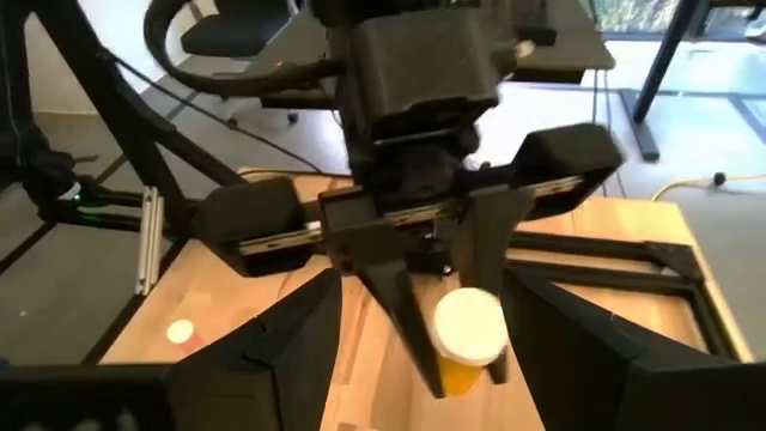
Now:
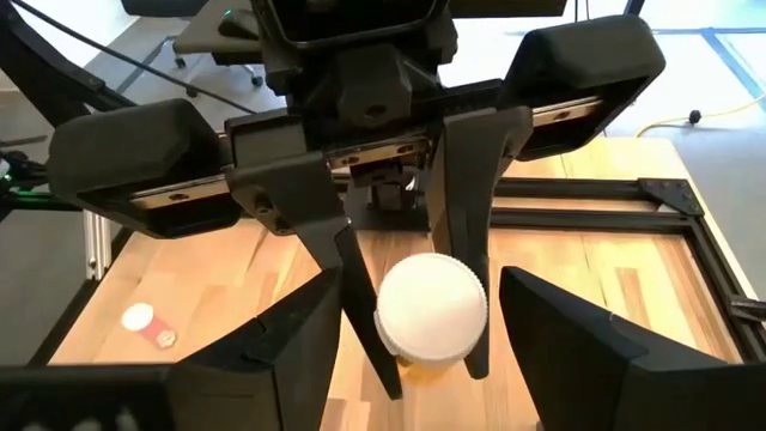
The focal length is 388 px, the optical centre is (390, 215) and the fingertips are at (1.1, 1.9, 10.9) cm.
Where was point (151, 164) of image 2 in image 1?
[268, 224]
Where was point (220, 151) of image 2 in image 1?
[305, 212]
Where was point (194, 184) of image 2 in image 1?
[285, 237]
